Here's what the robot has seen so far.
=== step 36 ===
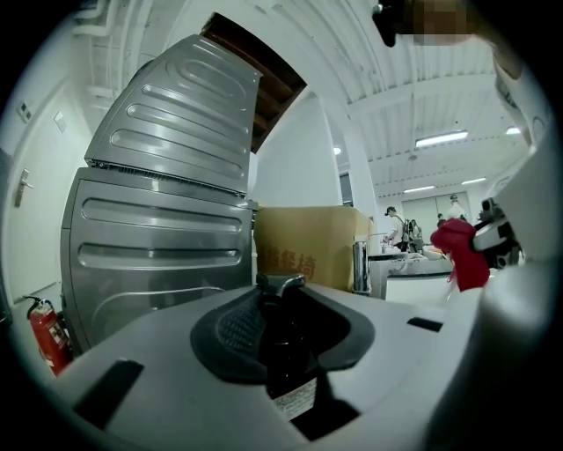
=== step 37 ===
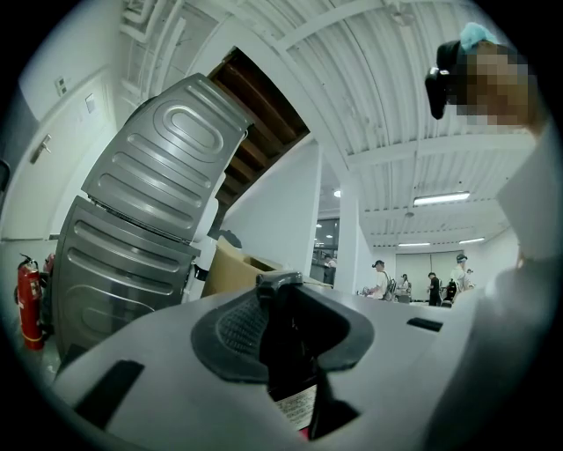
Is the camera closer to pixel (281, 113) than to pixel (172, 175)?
no
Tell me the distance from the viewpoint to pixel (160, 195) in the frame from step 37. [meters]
0.383 metres
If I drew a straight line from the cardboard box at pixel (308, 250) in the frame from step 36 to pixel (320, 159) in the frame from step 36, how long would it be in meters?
0.986 metres
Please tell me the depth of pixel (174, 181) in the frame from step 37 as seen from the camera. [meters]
0.422 metres
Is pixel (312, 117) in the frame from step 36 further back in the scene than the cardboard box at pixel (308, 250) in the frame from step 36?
yes
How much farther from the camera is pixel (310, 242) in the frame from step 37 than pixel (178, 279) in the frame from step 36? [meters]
0.820 metres
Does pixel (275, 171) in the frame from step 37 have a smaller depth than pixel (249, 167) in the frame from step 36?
no
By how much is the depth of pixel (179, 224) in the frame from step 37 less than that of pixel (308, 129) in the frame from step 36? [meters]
0.836 metres
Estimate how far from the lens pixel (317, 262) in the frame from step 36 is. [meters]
0.459 metres
